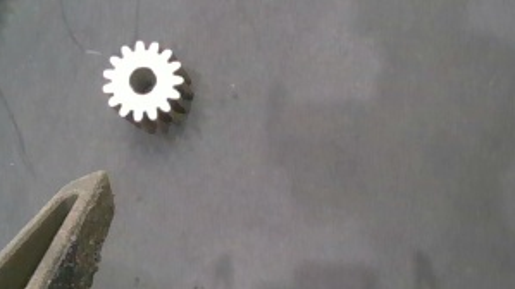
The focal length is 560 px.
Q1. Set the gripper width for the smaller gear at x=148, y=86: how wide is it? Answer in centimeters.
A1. About 4.3 cm

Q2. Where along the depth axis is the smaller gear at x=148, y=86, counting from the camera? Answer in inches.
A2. About 11.9 in

